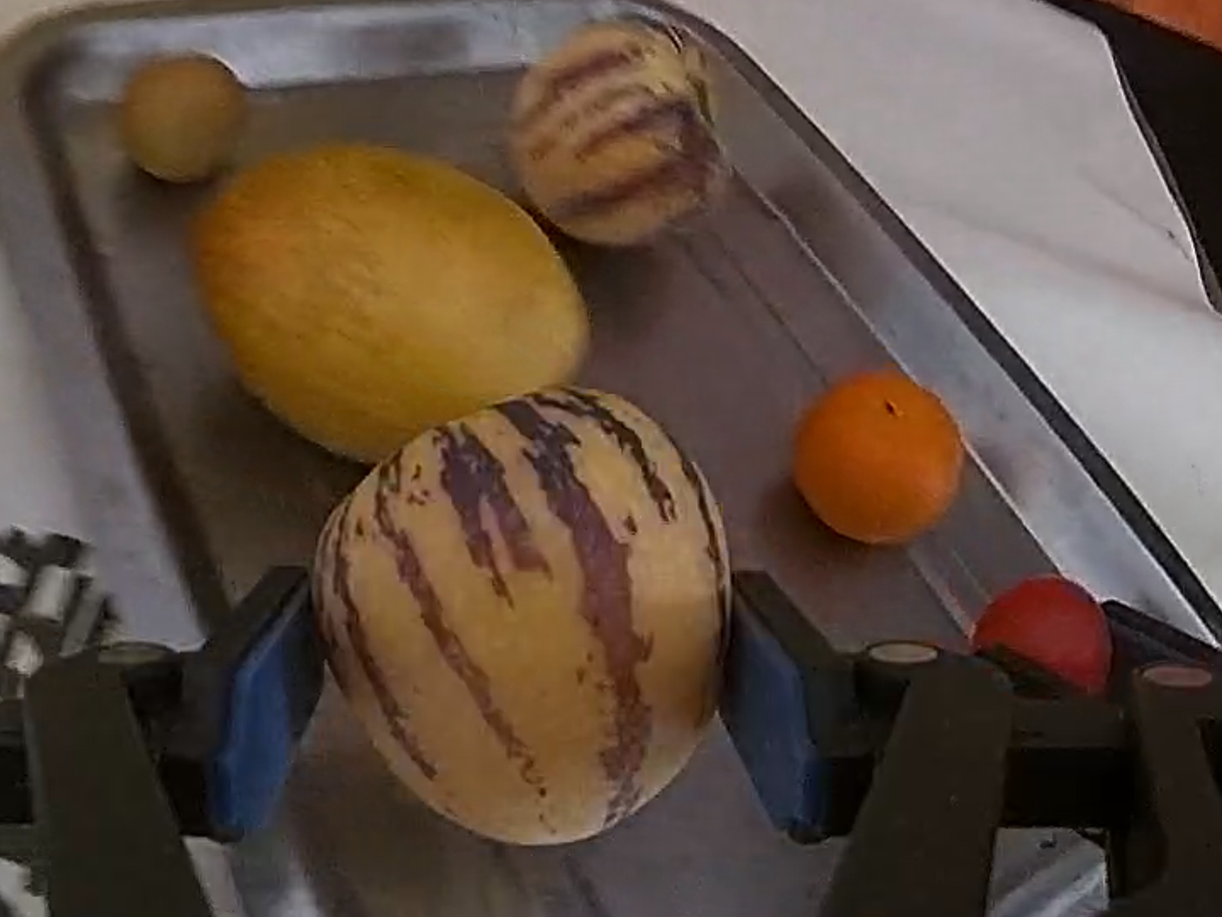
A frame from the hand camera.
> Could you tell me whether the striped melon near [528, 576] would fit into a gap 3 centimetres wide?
Nope
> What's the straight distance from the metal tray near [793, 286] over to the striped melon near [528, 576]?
About 19.1 centimetres
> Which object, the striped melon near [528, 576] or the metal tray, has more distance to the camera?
The metal tray
